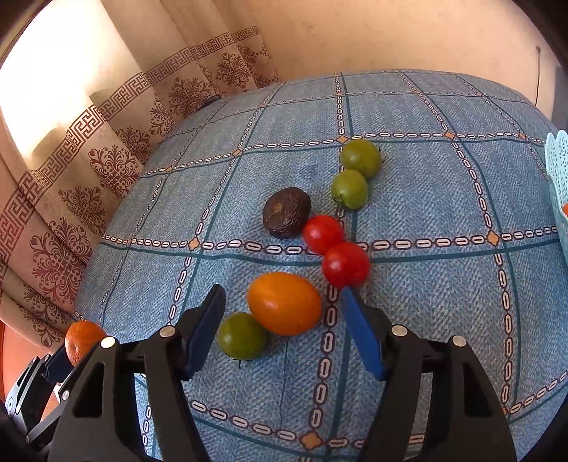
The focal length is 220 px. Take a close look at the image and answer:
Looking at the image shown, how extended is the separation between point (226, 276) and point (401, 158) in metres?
0.187

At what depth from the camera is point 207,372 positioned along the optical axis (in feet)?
0.406

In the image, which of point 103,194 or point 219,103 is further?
point 219,103

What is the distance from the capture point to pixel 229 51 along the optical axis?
510mm

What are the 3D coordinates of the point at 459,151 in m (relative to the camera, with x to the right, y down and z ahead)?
(0.179, -0.082, 0.154)

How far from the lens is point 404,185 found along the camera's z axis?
0.517 ft

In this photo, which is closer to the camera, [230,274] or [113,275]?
[230,274]

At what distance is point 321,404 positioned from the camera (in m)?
0.095

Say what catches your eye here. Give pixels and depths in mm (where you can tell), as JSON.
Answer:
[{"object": "dark avocado", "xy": [286, 211], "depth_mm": 151}, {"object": "light blue lattice basket", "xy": [558, 170]}, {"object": "oval orange tomato", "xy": [284, 302], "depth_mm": 106}, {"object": "green tomato", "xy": [241, 335], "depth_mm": 112}]

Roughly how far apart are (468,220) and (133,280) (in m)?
0.318

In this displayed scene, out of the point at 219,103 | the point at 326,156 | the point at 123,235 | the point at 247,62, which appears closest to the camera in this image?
the point at 326,156

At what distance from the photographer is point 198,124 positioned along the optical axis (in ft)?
1.238

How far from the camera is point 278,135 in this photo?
24.9 centimetres

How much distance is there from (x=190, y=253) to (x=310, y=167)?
0.457ft

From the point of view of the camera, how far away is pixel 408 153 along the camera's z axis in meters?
0.176

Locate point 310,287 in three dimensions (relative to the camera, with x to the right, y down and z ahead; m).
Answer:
(0.016, 0.029, 0.116)

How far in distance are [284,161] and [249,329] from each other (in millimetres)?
167

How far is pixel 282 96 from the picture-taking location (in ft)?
1.076
